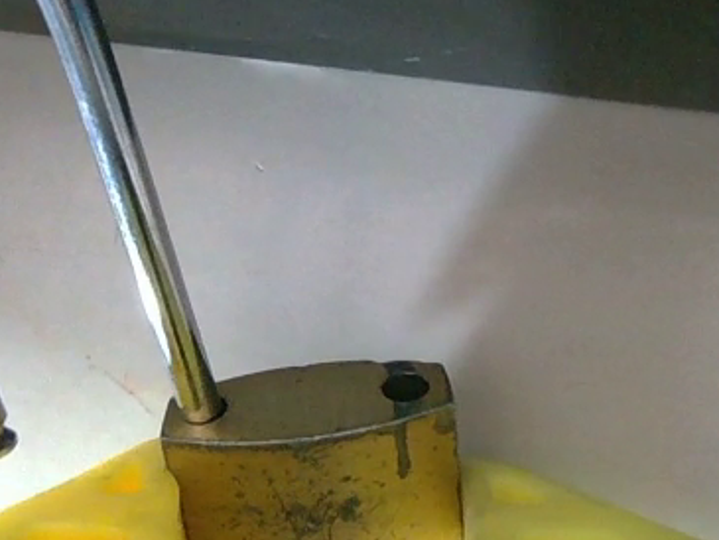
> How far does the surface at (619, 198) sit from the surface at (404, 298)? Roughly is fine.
0.03 metres
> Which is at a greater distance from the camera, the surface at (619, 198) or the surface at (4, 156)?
The surface at (4, 156)
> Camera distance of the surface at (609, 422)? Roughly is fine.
0.09 metres
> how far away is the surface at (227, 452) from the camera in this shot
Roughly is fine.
0.08 metres
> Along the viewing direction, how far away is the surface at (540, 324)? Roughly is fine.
0.10 metres
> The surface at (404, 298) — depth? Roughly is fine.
0.10 metres
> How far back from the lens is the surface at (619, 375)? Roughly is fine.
0.09 metres
